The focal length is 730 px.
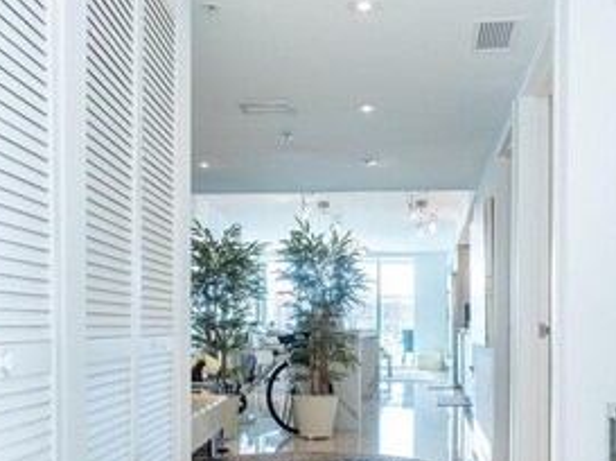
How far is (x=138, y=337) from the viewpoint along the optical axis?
2.35 meters

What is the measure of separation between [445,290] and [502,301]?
1144 centimetres

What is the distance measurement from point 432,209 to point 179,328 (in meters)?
7.97

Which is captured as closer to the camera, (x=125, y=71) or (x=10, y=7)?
(x=10, y=7)

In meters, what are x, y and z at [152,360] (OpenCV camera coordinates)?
(-0.53, 0.45, 2.51)

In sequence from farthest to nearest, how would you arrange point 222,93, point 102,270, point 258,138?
point 258,138 → point 222,93 → point 102,270

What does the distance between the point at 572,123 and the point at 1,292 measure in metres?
2.10

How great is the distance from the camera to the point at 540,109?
396cm

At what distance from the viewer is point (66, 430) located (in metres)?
1.60

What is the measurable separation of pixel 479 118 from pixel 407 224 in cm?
783

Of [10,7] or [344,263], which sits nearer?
[10,7]

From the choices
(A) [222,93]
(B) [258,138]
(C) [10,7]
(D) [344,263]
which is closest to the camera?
(C) [10,7]

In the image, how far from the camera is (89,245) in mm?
1964

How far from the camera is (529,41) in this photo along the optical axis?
3582 mm

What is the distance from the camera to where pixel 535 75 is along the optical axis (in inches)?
144

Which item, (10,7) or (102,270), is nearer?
(10,7)

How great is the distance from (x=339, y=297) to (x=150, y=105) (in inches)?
171

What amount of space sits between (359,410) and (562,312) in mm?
5124

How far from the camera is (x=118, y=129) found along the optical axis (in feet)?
7.36

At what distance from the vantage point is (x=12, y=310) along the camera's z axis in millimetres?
1426

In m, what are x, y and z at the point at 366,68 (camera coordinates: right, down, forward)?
(0.32, -0.83, 4.03)

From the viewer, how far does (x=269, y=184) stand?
7271 mm

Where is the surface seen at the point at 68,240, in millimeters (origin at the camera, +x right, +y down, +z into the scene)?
(-526, 32, 1690)
